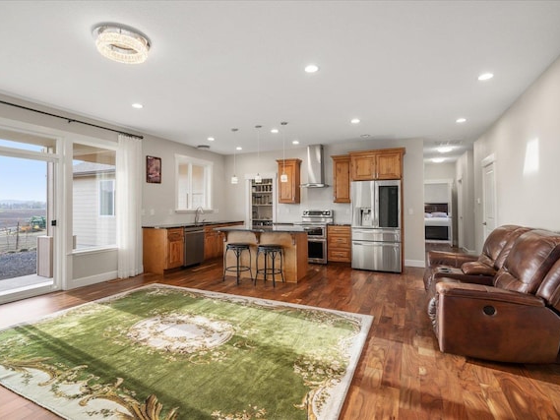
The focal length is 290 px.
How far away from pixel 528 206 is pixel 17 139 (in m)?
7.09

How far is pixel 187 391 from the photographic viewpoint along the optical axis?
2040mm

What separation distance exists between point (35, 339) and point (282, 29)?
3750 mm

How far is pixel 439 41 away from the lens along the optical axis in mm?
2716

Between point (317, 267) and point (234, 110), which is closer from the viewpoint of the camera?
point (234, 110)

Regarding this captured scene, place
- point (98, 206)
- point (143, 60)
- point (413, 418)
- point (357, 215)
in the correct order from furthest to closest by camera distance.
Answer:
1. point (357, 215)
2. point (98, 206)
3. point (143, 60)
4. point (413, 418)

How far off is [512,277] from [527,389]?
1.04m

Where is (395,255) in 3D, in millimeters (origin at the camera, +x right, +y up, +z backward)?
(2313, -910, -5879)

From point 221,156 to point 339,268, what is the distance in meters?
4.67

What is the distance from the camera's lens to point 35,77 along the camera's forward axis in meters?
3.35

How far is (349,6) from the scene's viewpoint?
222 cm

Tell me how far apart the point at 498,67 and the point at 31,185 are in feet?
21.0

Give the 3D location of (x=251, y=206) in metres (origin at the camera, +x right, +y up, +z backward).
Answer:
(-0.82, 0.11, -8.26)

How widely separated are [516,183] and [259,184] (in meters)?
5.61

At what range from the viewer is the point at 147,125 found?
5436 mm

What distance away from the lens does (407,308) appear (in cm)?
382

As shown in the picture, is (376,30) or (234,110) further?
(234,110)

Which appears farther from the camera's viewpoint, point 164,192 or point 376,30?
point 164,192

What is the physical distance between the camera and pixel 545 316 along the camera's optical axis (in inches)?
91.0

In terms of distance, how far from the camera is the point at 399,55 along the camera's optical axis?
296 centimetres

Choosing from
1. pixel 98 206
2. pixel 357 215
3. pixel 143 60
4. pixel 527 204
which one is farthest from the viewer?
pixel 357 215

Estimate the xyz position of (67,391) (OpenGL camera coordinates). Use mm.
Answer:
(-1512, -1294, -2023)

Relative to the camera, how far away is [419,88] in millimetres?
3790
